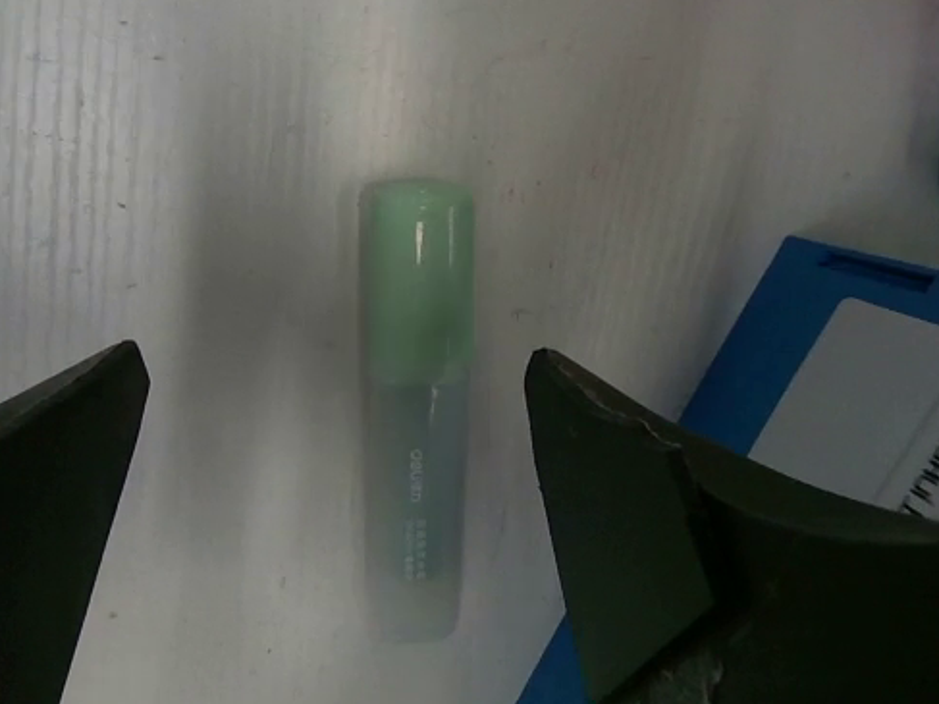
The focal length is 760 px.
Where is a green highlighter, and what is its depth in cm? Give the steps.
Position in the image: (417, 220)
Opposite edges: (365, 409), (467, 409)
Span in the image = 467 - 365 = 102 px
Real span ≈ 2.4 cm
Distance from the camera = focal length * real span / span in the image = 760 * 2.4 / 102 = 17.9 cm
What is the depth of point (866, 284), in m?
0.161
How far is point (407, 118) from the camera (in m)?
0.176
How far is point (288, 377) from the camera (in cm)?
18.6
